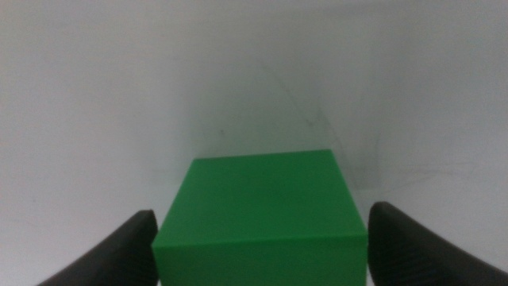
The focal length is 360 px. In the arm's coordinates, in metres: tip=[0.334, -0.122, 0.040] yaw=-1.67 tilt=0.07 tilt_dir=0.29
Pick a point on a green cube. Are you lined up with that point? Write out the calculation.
Green cube: at (263, 214)
Where the gripper would land: (269, 231)
Gap right in the image ≈ -0.001 m
Gap up in the image ≈ 0.014 m
Image right, in the arm's axes = (cos(yaw), sin(yaw)) = (cos(-1.67), sin(-1.67)) = (-0.099, -0.995)
Image up, in the arm's axes = (-sin(yaw), cos(yaw)) = (0.995, -0.099)
Move = gap right × image right + gap up × image up = -0.001 × (-0.099, -0.995) + 0.014 × (0.995, -0.099) = (0.014, 0.000) m
Target = tip + move = (0.334, -0.122) + (0.014, 0.000) = (0.348, -0.122) m
Distance to move = √(0.014² + 0.000²) = 0.014 m
Lined up (within 0.02 m)? 0.014 < 0.02, so yes
